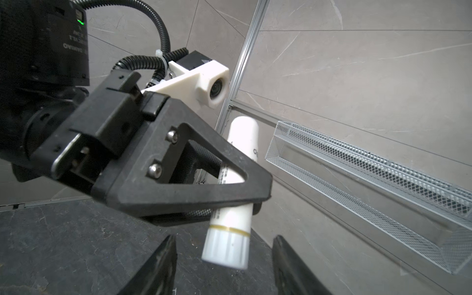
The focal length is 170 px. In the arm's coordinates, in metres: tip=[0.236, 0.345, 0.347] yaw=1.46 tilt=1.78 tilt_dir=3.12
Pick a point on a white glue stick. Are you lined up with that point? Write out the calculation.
White glue stick: at (228, 234)
Going straight down, the gripper lands at: (223, 242)
Error right in the image ≈ 0.000 m
Error up in the image ≈ -0.005 m, after correcting for the viewing angle (in raw pixels, the point is above the landing spot)
Image right, in the arm's axes = (cos(yaw), sin(yaw)) = (cos(1.46), sin(1.46)) = (0.111, 0.994)
Image up, in the arm's axes = (-sin(yaw), cos(yaw)) = (-0.994, 0.111)
Move = error right × image right + error up × image up = 0.000 × (0.111, 0.994) + (-0.005) × (-0.994, 0.111) = (0.005, -0.001) m
Goal = tip + move = (0.236, 0.345) + (0.005, -0.001) = (0.241, 0.344) m
Length of the move = √(0.005² + (-0.001)²) = 0.005 m
Lined up (within 0.02 m)? 0.005 < 0.02, so yes
